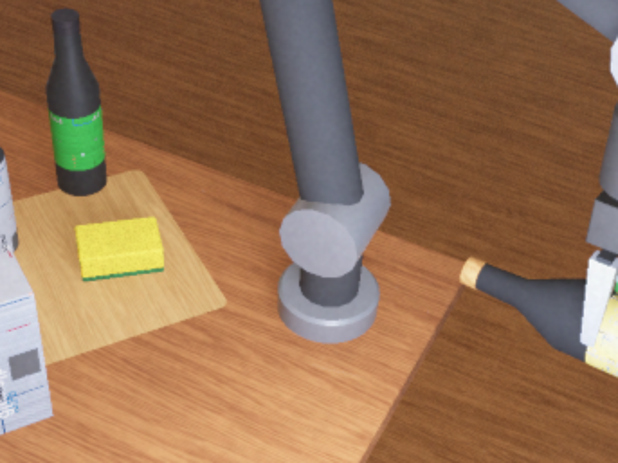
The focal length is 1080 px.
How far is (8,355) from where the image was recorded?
982 mm

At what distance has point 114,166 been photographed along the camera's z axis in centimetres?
136.0

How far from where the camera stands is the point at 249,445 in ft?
3.440

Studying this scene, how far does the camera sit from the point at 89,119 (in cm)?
124.6

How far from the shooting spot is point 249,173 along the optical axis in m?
2.372

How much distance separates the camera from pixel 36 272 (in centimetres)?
121.0
